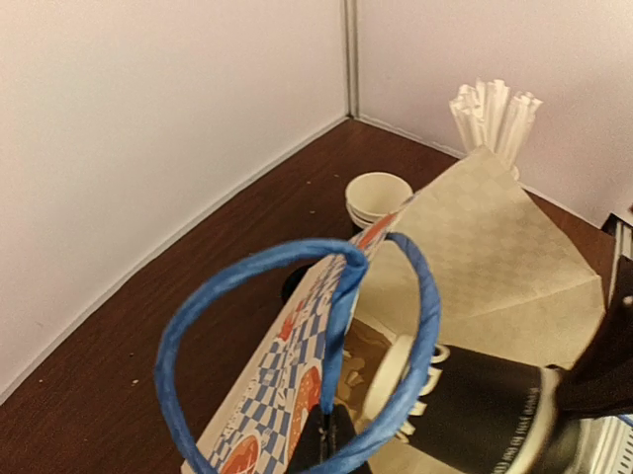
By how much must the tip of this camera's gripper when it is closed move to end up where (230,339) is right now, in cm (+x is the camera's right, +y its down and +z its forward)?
(-13.5, 7.8, 35.3)

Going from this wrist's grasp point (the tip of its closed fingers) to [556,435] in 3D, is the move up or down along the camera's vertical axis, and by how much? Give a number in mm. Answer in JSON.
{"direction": "down", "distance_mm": 40}

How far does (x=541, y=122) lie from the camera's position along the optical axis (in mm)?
548

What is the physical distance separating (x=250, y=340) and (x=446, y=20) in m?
0.698

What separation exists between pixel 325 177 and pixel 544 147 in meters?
0.473

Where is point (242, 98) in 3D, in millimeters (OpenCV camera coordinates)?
(-158, -286, 582)

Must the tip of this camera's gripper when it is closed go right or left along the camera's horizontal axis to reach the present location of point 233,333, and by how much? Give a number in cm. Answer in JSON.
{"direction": "left", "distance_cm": 13.1}

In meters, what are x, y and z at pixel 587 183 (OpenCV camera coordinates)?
(0.554, -0.135, 0.546)

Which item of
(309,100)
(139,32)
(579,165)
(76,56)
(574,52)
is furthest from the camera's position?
(309,100)

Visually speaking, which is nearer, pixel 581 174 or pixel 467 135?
pixel 467 135

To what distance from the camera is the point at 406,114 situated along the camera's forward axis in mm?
770

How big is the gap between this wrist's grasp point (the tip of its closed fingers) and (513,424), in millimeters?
104

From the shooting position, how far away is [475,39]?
532 mm

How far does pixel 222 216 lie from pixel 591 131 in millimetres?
747

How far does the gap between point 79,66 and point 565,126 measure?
0.838 m

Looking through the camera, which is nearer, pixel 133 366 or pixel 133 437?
pixel 133 437

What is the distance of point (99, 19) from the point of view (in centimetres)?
31.1

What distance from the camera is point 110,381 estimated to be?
0.402 meters

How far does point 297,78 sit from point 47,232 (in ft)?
1.880

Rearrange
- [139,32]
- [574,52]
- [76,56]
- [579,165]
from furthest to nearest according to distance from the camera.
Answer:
[579,165]
[574,52]
[139,32]
[76,56]

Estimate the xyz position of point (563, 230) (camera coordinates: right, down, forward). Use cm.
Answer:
(46.3, -3.2, 53.4)

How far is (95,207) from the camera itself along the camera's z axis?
44.7 cm

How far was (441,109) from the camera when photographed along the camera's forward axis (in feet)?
2.279

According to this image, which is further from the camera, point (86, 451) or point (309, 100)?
point (309, 100)

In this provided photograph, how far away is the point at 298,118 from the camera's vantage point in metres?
0.723

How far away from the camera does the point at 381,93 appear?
2.549 feet

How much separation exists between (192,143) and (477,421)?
582 mm
